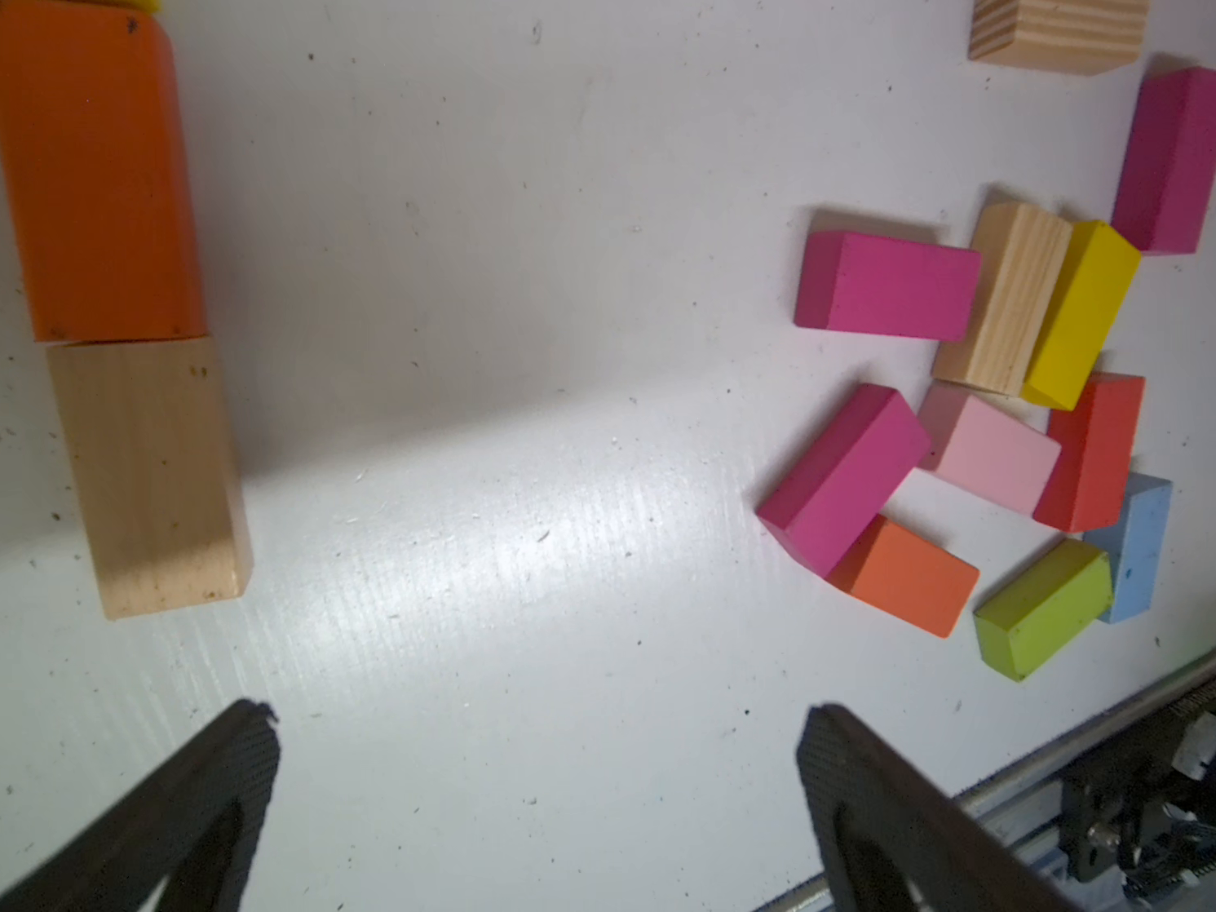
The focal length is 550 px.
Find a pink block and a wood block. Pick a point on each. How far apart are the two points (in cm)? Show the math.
Pink block: at (824, 506), depth ~ 18.1 cm
Wood block: at (144, 417), depth ~ 12.0 cm
Offset across the image ~ 18.3 cm
Depth offset = 18.1 - 12.0 = 6.1 cm
Straight-line distance = sqrt(offset across the image**2 + depth offset**2) = sqrt(18.3**2 + 6.1**2) = 19.3 cm
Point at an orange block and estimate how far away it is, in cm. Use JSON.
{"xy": [79, 64], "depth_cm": 10.5}
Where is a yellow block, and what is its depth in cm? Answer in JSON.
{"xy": [1101, 257], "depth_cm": 19.8}
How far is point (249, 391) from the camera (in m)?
0.14
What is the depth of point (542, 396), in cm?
16.1
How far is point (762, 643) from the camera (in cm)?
20.5
